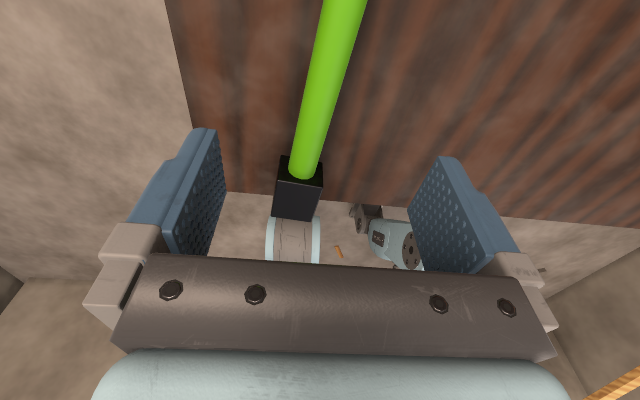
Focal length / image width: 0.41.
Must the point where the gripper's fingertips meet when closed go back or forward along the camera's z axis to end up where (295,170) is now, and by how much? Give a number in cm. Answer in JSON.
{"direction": "forward", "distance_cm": 15.4}

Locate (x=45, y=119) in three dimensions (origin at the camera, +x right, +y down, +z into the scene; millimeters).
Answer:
(-886, -260, 885)

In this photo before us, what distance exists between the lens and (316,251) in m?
0.580

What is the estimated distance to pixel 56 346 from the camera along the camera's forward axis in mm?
1443

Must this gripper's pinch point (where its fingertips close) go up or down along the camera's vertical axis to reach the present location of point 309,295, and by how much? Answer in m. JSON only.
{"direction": "down", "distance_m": 0.034}

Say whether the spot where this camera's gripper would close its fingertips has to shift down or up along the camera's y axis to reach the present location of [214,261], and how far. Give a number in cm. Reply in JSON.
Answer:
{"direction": "down", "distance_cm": 2.6}

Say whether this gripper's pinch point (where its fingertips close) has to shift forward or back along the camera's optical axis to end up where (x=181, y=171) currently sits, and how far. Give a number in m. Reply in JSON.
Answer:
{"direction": "back", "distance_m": 0.039}

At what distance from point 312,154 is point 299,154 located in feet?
0.042

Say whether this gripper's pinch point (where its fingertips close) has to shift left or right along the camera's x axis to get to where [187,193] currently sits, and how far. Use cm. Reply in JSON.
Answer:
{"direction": "left", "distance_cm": 4.5}

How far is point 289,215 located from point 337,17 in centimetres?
20.1

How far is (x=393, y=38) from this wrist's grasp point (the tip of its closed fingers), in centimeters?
16.5

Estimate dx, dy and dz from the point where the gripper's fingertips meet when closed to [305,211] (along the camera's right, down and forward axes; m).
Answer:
(-0.019, 0.025, 0.186)

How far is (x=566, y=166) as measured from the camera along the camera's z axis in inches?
13.02

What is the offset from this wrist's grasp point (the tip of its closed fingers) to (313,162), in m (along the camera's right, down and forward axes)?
(-0.009, -0.026, 0.148)

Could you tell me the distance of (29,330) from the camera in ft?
4.834

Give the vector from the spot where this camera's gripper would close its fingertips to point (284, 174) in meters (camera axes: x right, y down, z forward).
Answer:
(-0.040, -0.015, 0.159)

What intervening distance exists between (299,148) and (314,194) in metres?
0.055

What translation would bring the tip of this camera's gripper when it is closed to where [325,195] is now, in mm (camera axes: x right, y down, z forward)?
(5, 6, 233)

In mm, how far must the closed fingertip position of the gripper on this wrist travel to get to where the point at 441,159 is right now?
52

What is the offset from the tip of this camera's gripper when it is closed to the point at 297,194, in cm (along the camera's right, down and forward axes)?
(-2.7, 0.6, 16.6)
